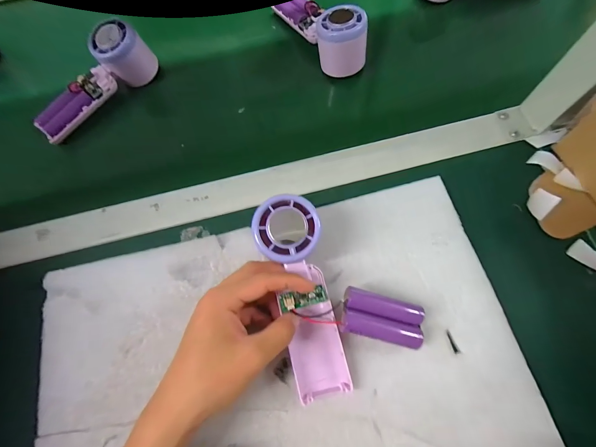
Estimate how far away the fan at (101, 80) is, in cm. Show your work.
Edges: (35, 126), (142, 39)
Real size ≈ 17.0 cm
Apparent size = √((142 − 35)² + (126 − 39)²) = 138 px
Focal length ≈ 300 px
Depth = focal length × real size ÷ apparent size = 300 × 17.0 ÷ 138 = 37.0 cm
